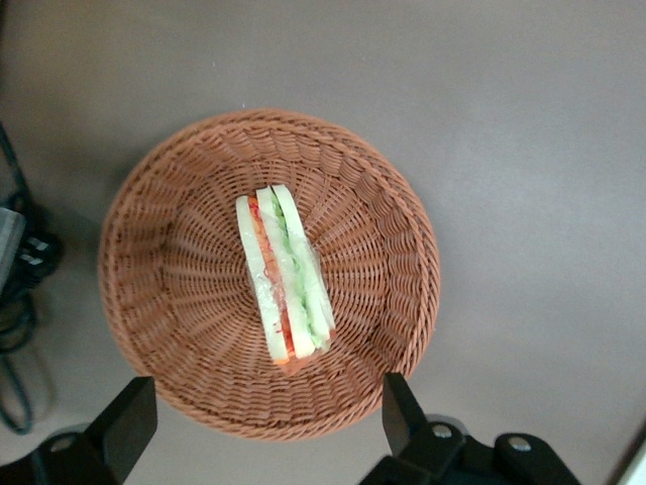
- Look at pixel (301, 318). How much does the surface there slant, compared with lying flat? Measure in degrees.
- 43 degrees.
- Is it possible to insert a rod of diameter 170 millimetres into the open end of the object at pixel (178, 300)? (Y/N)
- Y.
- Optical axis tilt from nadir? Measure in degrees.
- 11 degrees.
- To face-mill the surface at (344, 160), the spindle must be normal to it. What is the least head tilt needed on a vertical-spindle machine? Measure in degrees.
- 63 degrees.
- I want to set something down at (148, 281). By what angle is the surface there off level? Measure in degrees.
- 61 degrees.
